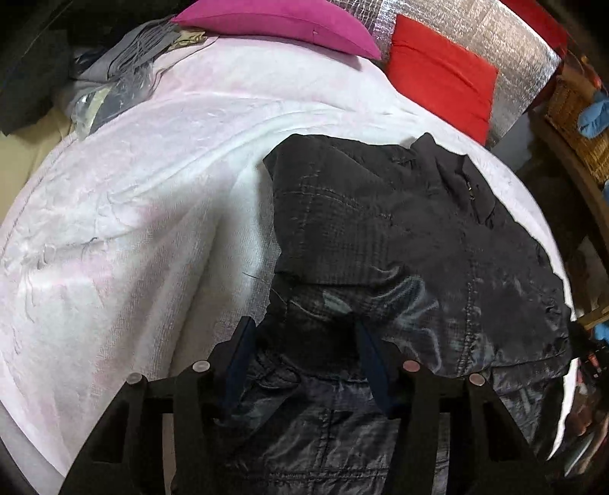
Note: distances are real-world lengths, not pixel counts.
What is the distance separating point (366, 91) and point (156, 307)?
1.603 ft

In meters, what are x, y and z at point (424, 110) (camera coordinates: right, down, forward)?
(0.312, -0.391, 0.451)

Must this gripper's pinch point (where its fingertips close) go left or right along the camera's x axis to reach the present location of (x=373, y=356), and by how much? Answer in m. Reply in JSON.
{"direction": "right", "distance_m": 0.029}

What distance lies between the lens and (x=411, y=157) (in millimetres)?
269

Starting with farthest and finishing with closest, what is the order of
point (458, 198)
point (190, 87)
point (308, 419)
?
point (190, 87) → point (458, 198) → point (308, 419)

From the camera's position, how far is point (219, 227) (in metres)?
0.191

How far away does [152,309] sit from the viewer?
150mm

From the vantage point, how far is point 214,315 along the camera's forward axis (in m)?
0.158

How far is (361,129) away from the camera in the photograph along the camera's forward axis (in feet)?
1.060

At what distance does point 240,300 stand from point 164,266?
71 millimetres

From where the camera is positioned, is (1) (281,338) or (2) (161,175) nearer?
(1) (281,338)

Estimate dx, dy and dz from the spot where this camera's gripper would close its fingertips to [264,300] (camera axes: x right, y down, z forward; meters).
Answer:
(-0.029, -0.006, 0.041)

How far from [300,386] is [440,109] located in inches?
29.74

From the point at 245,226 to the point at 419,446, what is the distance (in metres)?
0.192

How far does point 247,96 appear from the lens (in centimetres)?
35.1

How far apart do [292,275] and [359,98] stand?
0.414 m

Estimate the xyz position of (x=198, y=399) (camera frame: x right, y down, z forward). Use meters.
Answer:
(-0.032, 0.042, 0.057)

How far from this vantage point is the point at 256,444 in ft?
0.339

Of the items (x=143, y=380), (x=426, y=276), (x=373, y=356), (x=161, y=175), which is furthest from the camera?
(x=161, y=175)

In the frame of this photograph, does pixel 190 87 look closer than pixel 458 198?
No

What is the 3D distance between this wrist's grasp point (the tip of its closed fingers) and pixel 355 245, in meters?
0.055

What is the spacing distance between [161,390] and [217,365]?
24mm

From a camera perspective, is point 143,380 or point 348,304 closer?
point 143,380

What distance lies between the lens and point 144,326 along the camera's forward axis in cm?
14.3

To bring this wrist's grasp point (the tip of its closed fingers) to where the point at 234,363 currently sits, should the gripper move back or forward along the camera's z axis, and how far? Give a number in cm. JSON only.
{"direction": "back", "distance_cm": 5.2}

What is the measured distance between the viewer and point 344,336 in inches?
4.64

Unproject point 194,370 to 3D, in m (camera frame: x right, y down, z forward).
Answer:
(-0.039, 0.039, 0.070)
